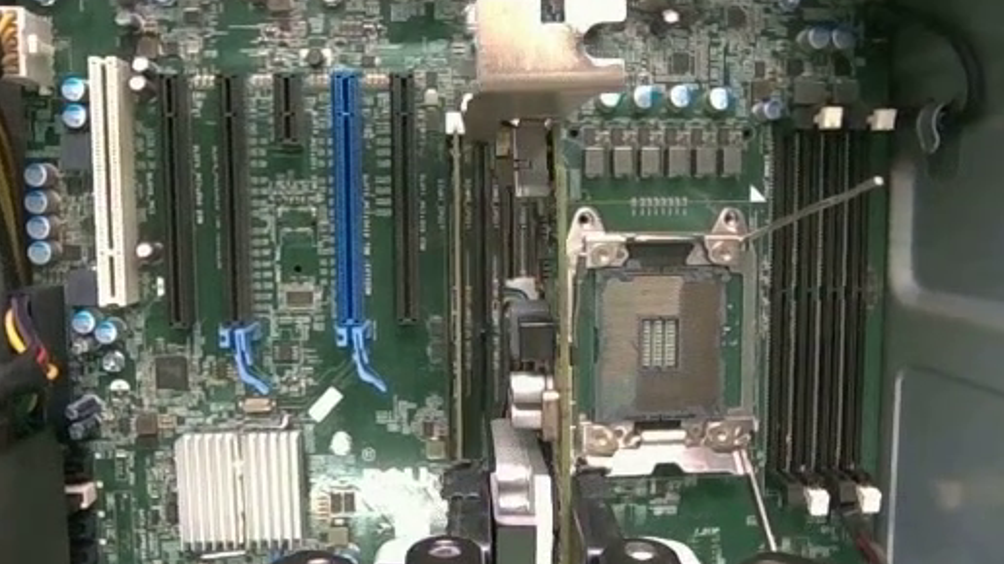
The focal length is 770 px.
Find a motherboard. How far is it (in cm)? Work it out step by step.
Pixel: (298, 263)
Opposite edges: (59, 283), (884, 229)
Size in pixels = √((884 - 59)² + (283 - 229)²) = 827 px
Real size ≈ 31.0 cm
Depth = focal length × real size / size in pixels = 770 × 31.0 / 827 = 28.9 cm
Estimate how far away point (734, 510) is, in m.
0.300
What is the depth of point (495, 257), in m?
0.284
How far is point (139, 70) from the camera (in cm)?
26.2
